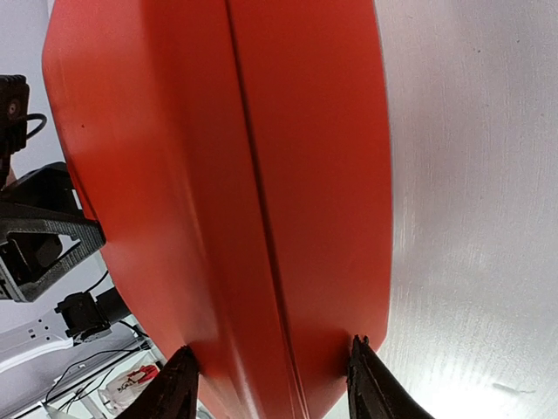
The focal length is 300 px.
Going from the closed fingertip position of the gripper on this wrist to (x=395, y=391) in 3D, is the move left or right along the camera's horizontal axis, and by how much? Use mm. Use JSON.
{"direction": "right", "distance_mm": 32}

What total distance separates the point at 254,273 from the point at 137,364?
2.891 feet

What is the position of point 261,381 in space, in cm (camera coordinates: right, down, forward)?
(-0.3, 4.4, 6.9)

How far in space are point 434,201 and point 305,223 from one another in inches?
1.64

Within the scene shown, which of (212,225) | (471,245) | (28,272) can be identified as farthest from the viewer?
(28,272)

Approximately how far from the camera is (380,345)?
0.386 ft

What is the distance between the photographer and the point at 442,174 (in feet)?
0.243

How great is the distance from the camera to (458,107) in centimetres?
6.3

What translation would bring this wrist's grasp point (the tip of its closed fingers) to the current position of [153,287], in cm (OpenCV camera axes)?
(-4.0, -2.5, 0.2)

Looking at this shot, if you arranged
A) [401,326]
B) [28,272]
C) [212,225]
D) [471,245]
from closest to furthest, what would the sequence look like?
[212,225]
[471,245]
[401,326]
[28,272]

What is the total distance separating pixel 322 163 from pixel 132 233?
0.065 metres

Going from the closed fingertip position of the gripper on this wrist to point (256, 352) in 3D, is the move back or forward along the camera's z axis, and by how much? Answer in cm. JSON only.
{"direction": "back", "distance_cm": 2.8}

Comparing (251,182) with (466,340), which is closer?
(251,182)

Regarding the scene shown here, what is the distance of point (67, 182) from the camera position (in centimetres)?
19.7

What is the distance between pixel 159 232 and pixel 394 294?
0.084 metres

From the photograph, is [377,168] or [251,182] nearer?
[251,182]

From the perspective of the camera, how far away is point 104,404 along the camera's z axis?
0.609 metres

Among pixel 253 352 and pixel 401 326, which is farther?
pixel 401 326

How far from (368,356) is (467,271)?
40mm

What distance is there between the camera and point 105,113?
71mm

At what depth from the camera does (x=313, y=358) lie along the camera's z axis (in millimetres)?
79

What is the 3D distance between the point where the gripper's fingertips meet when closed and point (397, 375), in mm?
68

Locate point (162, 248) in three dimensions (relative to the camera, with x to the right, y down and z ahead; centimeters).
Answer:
(-2.7, 1.0, 7.1)

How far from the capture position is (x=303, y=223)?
0.220 ft

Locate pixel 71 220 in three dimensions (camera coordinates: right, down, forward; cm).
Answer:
(-11.3, 0.6, 14.2)

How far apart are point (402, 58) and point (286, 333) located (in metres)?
0.078

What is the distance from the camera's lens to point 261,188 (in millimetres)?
58
